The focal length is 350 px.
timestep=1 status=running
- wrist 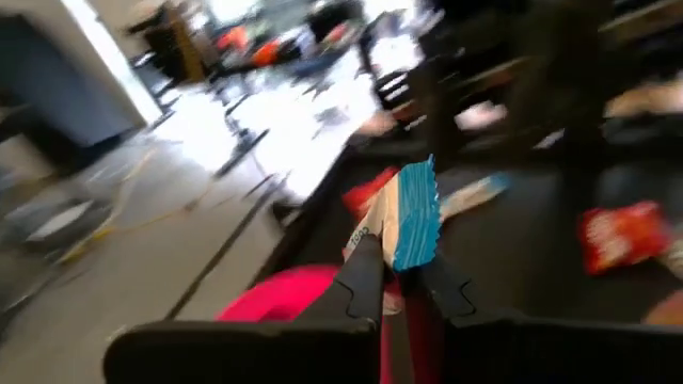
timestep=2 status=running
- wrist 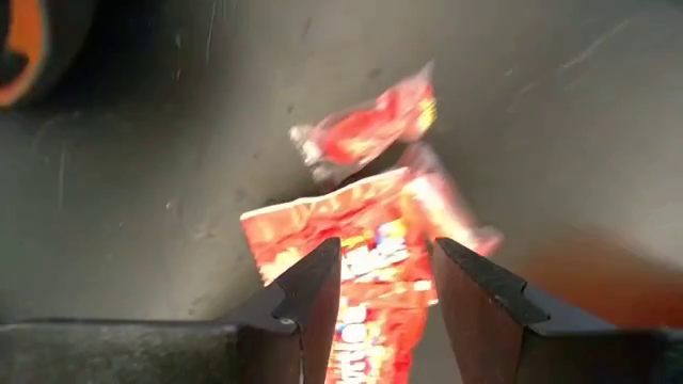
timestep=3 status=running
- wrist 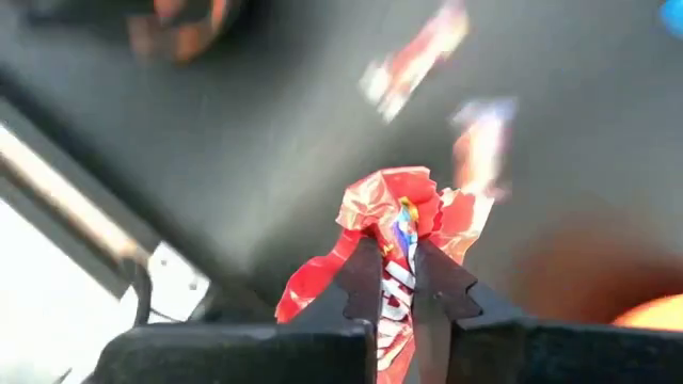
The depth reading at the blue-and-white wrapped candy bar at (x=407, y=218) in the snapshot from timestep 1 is 8 centimeters.
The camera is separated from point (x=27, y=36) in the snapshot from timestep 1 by 349 centimeters.
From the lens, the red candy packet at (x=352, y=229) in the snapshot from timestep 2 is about 16 centimeters away.
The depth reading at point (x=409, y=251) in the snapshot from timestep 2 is 17 centimeters.
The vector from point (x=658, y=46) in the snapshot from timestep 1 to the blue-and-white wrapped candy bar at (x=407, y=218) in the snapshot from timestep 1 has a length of 18 centimeters.
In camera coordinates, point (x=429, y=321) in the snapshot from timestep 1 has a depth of 7 centimeters.
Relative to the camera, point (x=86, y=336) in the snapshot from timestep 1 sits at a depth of 179 centimeters.
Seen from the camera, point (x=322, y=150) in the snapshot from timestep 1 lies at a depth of 260 centimeters.
